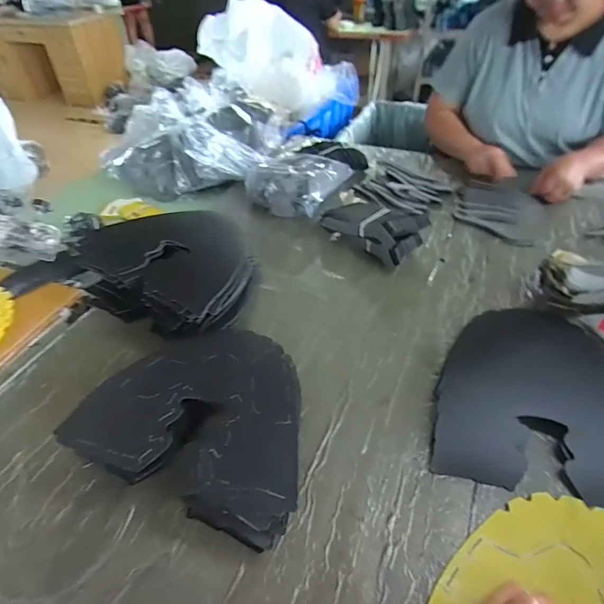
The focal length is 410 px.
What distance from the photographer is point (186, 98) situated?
104.3 cm

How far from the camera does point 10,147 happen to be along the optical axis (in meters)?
2.300

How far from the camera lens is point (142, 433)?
46.0cm

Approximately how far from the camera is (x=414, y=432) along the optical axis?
53.6 cm

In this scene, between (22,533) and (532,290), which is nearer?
(22,533)

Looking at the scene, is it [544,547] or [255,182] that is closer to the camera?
[544,547]

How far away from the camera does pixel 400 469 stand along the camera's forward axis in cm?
49.5

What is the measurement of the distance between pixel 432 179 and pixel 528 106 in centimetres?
27.3

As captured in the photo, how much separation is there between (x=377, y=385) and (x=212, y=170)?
69.3 centimetres

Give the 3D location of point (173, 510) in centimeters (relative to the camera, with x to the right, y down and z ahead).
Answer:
(-14.3, 23.2, 46.0)

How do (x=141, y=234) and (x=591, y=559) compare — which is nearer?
(x=591, y=559)

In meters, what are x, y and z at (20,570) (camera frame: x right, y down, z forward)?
(-0.280, 0.267, 0.411)

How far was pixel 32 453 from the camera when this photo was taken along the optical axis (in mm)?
511

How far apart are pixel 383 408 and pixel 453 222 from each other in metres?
0.503

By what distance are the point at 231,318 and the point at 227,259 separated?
0.307 ft

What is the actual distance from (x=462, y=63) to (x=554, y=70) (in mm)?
207

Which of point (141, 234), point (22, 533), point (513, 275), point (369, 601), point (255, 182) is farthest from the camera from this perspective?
point (255, 182)

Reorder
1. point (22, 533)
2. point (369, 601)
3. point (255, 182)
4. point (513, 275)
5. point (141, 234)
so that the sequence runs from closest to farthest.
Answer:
point (369, 601) < point (22, 533) < point (141, 234) < point (513, 275) < point (255, 182)

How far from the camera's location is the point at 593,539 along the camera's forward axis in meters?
0.416

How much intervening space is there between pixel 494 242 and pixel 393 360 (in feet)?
1.233

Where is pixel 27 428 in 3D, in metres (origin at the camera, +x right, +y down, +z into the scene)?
(-0.355, 0.164, 0.534)

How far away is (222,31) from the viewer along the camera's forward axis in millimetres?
1380

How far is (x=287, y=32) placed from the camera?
1432 millimetres
